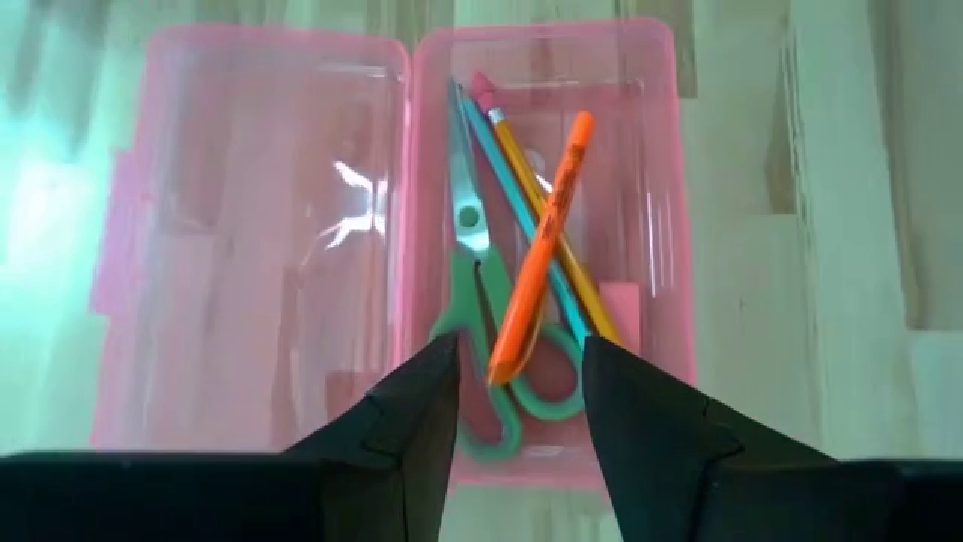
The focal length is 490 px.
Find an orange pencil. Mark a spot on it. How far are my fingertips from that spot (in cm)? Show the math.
Where the fingertips would meet: pixel (530, 360), depth: about 11.0 cm
Orange pencil: pixel (506, 363), depth: about 21.7 cm
Ahead = object depth - fingertip depth = 21.7 - 11.0 = 10.7 cm
Right of the fingertips: about -0.1 cm
Down from the fingertips: about 2.0 cm
Total distance = sqrt(ahead^2 + right^2 + down^2) = sqrt(10.7^2 + (-0.1)^2 + 2.0^2) = 10.9 cm
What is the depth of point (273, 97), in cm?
27.9
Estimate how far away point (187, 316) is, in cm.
26.3
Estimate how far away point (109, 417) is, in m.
0.258
